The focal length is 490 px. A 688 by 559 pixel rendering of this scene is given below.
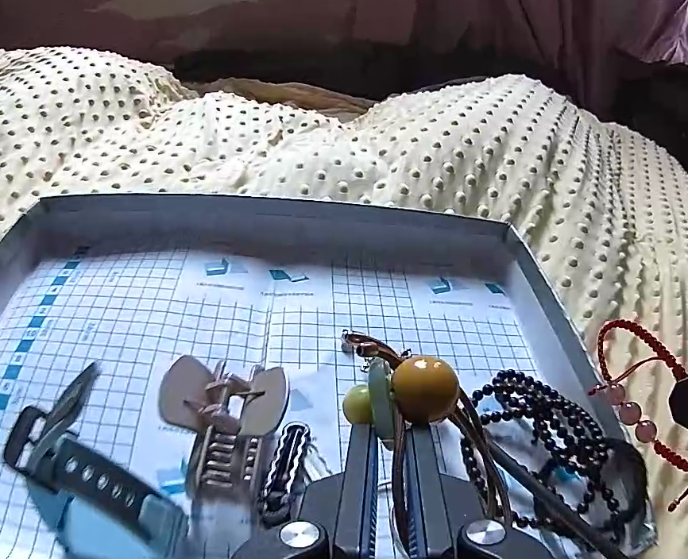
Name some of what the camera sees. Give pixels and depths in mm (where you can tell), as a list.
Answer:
- yellow bead [425,388]: 116 mm
- black hair clip [284,468]: 200 mm
- black bead necklace [546,421]
- blue watch strap [94,476]: 133 mm
- cream dotted bedspread [315,134]

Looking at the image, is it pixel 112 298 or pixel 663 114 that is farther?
pixel 663 114

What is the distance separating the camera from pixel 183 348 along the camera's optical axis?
24.8 cm

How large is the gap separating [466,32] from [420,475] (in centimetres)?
119.6

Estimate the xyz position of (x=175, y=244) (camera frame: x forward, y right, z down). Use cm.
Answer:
(31.8, -11.4, -2.4)

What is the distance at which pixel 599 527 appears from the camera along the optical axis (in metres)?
0.165

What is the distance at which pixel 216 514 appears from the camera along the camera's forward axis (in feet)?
0.594

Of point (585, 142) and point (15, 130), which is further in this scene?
point (585, 142)

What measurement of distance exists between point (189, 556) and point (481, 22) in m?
1.210

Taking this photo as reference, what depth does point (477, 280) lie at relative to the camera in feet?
1.079

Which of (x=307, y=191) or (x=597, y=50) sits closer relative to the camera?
(x=307, y=191)

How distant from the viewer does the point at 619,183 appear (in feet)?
1.661

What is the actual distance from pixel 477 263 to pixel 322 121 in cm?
30.3

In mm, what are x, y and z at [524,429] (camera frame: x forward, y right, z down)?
(231, 92, 77)

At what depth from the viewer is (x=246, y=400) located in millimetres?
180

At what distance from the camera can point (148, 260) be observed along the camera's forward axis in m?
0.302

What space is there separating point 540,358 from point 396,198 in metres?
0.165

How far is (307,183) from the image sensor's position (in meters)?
0.379
